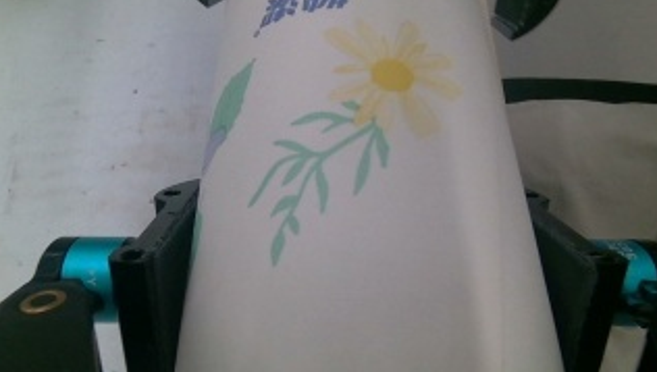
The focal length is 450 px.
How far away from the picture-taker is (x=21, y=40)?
270mm

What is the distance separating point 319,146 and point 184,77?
218 millimetres

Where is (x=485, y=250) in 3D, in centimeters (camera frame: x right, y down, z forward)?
(2.2, 0.9, 6.5)

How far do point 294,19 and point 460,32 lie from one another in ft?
0.095

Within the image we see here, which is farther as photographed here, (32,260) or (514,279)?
(32,260)

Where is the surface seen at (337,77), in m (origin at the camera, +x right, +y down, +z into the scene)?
(0.001, -0.017, 0.073)

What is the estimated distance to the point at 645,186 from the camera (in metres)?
0.370

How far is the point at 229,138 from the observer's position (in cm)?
7.6

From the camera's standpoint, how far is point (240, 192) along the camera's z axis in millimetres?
71

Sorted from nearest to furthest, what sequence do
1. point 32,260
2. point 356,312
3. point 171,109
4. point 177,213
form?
point 356,312, point 177,213, point 32,260, point 171,109

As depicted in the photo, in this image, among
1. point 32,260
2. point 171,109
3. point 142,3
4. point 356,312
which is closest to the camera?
point 356,312

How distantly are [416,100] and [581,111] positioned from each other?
0.400m

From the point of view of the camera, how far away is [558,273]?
0.078 meters

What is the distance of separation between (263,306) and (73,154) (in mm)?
227

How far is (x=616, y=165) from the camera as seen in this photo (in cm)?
37.9

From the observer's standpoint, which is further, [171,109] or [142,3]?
[142,3]

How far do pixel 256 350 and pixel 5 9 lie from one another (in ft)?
1.057

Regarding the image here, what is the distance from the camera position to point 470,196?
2.69 inches

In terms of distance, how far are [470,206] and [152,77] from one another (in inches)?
9.45

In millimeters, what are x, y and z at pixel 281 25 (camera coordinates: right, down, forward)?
(-8, -27, 78)

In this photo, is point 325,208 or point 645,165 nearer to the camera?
point 325,208

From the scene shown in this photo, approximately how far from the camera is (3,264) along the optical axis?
221 mm

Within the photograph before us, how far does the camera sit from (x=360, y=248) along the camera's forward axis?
63 mm
